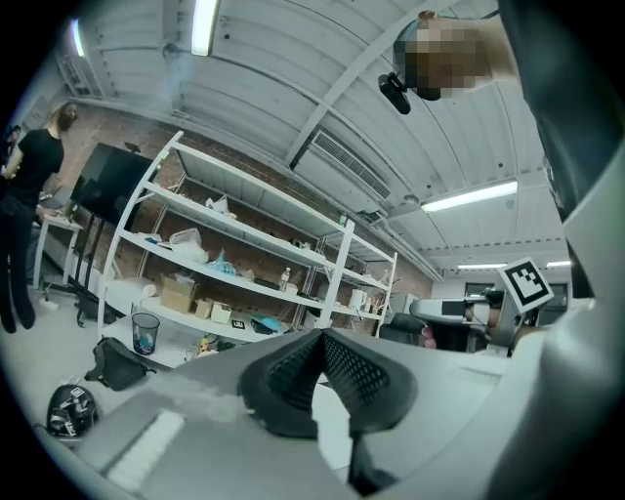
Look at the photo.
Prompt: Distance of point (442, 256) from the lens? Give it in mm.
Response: 2690 mm

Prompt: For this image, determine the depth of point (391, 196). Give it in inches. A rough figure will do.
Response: 83 in

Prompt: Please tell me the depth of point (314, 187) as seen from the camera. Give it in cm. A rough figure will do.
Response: 197 cm

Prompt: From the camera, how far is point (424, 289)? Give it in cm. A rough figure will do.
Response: 362 cm

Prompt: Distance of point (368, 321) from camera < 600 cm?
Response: Yes

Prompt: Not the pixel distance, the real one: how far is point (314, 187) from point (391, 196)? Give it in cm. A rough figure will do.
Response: 120 cm

